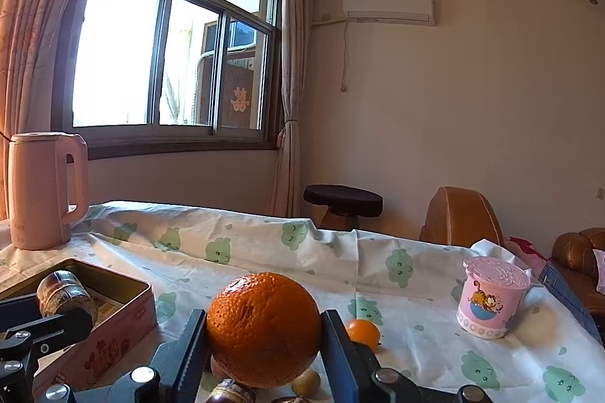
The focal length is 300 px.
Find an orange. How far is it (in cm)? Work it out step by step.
Pixel: (262, 320)
Opposite edges: (207, 335), (320, 324)
Span in the image = √((320 - 207)² + (335 - 324)²) = 114 px
True span ≈ 4.1 cm
Depth = focal length × true span / span in the image = 300 × 4.1 / 114 = 10.8 cm
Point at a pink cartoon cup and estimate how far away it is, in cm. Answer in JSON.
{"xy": [494, 287], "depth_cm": 28.1}
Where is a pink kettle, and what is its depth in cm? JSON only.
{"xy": [41, 216], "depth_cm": 44.9}
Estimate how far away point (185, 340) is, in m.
0.095
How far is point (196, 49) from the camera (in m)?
1.640
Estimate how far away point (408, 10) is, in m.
1.700
